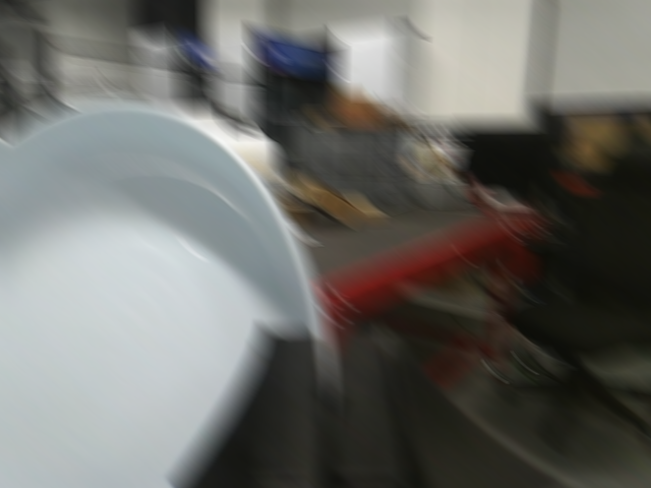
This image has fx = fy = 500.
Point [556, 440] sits 1.807m from the camera.
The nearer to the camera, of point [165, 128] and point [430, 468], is point [430, 468].
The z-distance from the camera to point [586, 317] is 1.892m.
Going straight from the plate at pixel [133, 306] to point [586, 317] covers 2.033m.
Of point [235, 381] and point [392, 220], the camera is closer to point [235, 381].
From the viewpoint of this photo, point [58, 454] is 0.164m away.
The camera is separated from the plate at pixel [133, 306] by 0.173m.
